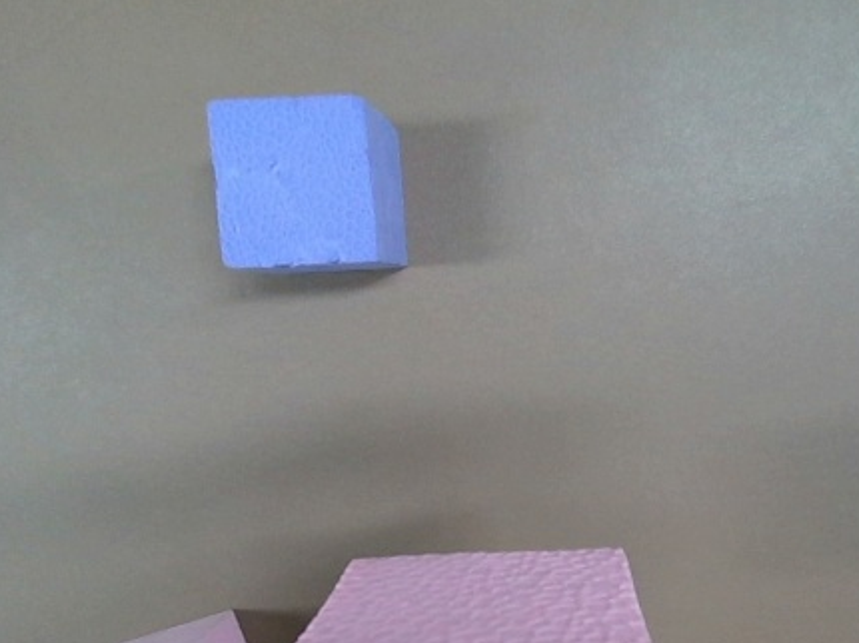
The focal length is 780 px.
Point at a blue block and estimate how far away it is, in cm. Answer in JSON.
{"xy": [306, 162], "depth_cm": 27.2}
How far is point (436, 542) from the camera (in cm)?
36.1
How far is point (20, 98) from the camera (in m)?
0.33
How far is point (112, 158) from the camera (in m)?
0.33
